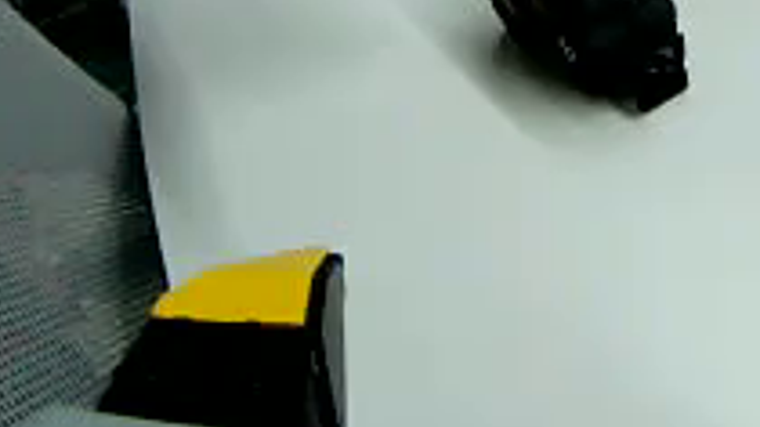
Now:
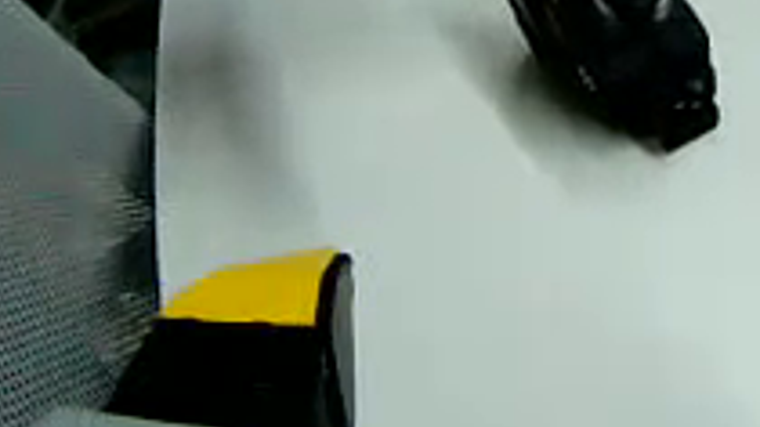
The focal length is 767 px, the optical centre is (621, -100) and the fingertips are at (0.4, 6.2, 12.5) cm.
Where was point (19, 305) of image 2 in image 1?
[18, 303]
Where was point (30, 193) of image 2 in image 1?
[21, 190]
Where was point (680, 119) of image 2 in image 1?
[653, 83]
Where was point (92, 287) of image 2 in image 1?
[85, 283]
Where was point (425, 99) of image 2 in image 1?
[408, 80]
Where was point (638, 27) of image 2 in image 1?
[615, 0]
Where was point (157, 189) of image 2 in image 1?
[147, 183]
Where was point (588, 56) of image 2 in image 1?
[569, 29]
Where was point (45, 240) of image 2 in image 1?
[37, 237]
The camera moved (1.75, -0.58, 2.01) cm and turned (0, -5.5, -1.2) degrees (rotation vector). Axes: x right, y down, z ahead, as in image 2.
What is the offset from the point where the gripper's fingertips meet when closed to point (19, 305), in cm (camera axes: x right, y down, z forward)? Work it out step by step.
Match in image 1: (18, 303)
Lens distortion: too large to triangulate
Depth ~ 16.6 cm
Right of the camera ~ -19.7 cm
Down from the camera ~ 13.3 cm
From the fingertips = (right, down, depth) - fingertips = (-19.7, 13.3, 16.6) - (0.4, 6.2, 12.5) = (-20.1, 7.1, 4.1) cm
Between the fingers? no
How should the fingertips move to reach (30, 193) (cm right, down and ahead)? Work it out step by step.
Match in image 1: (21, 190)
Lens distortion: too large to triangulate
Depth ~ 21.2 cm
Right of the camera ~ -22.5 cm
Down from the camera ~ 11.2 cm
From the fingertips = (right, down, depth) - fingertips = (-22.5, 11.2, 21.2) - (0.4, 6.2, 12.5) = (-22.9, 5.0, 8.7) cm
Between the fingers? no
